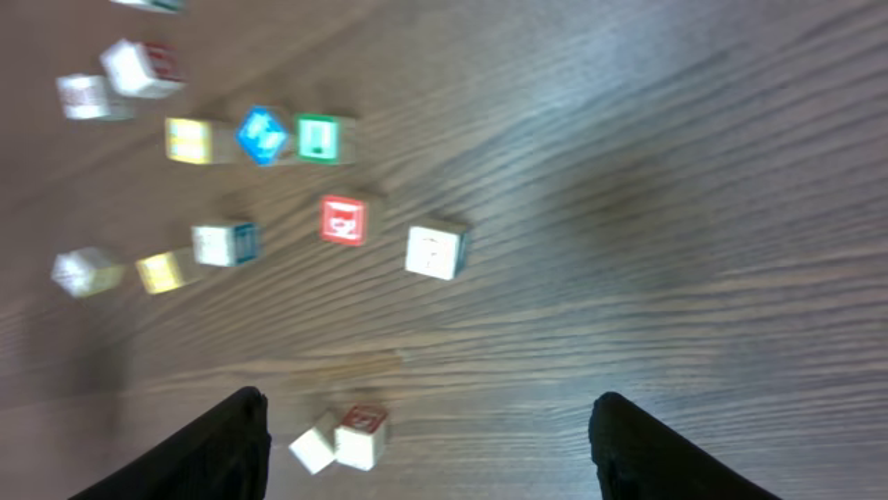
Nudging the cream cube at pixel [88, 272] so it sits nearer the image's vertical centre line means moving it which way, right or left?
Right.
If a scanner read this picture from top to bottom, which of the cream cube at pixel [88, 272] or the red-faced cube at pixel [362, 431] would get scanned last?
The red-faced cube.
If a robot used the cream cube at pixel [88, 272]'s position as its estimate of where the white-and-blue cube at pixel [226, 240] is, which way would that estimate be off in the image, right or left?
Left.
If the image is cropped to the columns between its right edge and the red-faced cube at pixel [362, 431]'s center, is the white-and-blue cube at pixel [226, 240]'s center inside the crop?
No.
